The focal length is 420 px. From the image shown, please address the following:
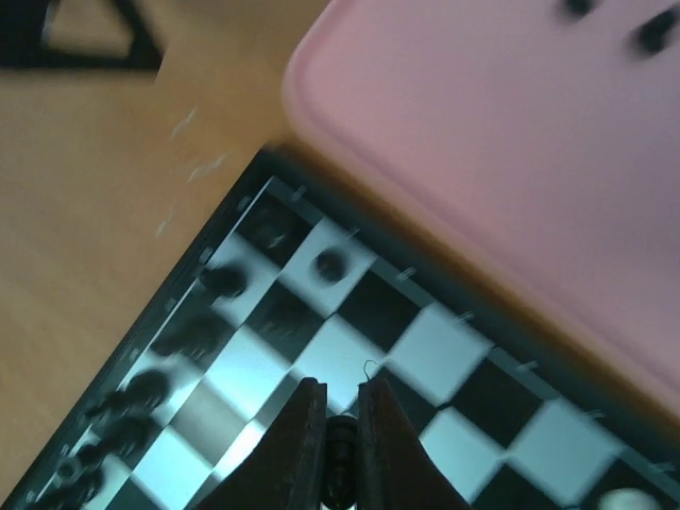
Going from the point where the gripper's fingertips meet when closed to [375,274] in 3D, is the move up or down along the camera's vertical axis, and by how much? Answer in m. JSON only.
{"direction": "up", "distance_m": 0.025}

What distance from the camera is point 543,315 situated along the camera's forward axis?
0.619 ft

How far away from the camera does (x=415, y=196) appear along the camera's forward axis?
0.203 meters

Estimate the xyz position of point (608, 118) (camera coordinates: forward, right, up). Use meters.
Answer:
(0.189, 0.123, 0.062)

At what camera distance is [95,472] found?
8.20 inches

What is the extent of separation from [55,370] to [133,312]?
0.059 metres

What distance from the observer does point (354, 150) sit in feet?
0.675

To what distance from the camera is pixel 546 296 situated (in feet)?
0.620

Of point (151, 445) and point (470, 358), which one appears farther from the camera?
point (151, 445)

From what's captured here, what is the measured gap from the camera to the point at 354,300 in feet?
0.626

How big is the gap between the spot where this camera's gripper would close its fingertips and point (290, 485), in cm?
4.2

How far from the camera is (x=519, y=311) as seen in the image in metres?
0.190

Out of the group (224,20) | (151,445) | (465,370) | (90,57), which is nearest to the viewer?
(90,57)

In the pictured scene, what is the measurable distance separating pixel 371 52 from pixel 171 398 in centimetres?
20.0

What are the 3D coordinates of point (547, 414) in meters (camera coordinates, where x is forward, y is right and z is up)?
(0.174, 0.087, -0.068)

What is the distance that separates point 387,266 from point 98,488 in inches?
7.20

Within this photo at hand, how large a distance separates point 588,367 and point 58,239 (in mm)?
285

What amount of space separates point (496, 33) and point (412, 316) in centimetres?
14.3

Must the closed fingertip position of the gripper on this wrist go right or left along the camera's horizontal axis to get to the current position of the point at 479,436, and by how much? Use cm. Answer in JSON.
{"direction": "right", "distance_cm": 5.9}

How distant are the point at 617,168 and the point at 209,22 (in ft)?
0.731

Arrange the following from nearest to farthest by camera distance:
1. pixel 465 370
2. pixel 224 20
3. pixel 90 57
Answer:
pixel 90 57 → pixel 465 370 → pixel 224 20

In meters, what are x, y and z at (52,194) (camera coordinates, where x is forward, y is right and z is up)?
(0.241, -0.169, 0.035)

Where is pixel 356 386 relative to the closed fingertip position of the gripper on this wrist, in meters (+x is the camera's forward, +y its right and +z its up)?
(0.093, 0.006, -0.026)

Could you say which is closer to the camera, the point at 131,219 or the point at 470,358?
the point at 470,358

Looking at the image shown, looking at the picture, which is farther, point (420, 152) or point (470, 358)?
point (420, 152)

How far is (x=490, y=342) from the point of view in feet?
0.591

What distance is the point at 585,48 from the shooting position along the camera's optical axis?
0.193 metres
